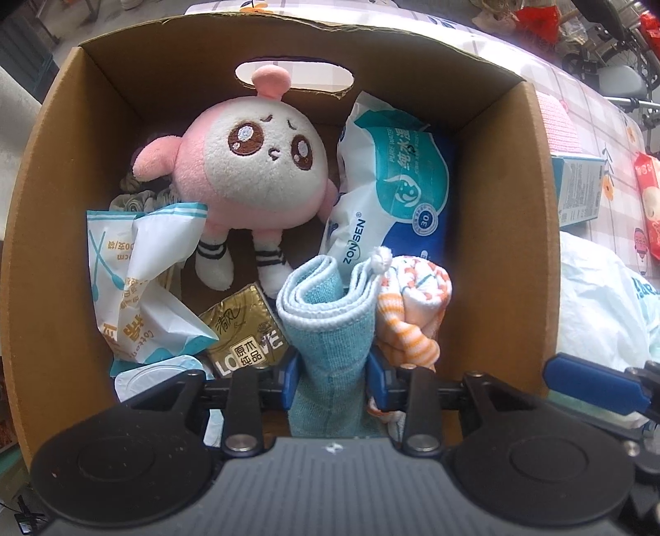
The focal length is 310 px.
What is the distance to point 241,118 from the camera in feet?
0.465

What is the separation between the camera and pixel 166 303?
165 millimetres

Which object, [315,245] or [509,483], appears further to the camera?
[315,245]

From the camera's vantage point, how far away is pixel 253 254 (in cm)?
20.1

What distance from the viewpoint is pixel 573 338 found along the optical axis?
5.28 inches

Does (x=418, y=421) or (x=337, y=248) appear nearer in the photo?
(x=418, y=421)

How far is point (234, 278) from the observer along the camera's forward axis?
199 millimetres

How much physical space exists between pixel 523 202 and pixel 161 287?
21.4 cm

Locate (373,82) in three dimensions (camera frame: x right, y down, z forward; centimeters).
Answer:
(2.7, -13.0, 17.0)

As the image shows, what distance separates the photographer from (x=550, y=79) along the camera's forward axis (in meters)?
0.272

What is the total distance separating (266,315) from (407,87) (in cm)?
17.6

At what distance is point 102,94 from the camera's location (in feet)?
0.438

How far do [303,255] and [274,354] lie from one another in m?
0.071

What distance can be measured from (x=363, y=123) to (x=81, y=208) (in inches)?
7.61

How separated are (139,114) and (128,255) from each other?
13.3cm

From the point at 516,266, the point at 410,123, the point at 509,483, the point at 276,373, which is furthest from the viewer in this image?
the point at 410,123

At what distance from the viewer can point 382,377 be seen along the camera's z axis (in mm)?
105

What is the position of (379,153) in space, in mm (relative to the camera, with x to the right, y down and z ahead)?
(28, -77, 172)

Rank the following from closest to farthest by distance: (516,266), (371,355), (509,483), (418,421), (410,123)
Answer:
(509,483)
(418,421)
(371,355)
(516,266)
(410,123)

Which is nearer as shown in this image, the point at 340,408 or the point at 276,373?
the point at 276,373

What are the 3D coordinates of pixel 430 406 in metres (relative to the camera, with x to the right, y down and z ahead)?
(0.026, 0.033, 0.074)

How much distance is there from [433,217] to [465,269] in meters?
0.044

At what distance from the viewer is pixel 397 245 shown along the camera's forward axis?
0.180 m
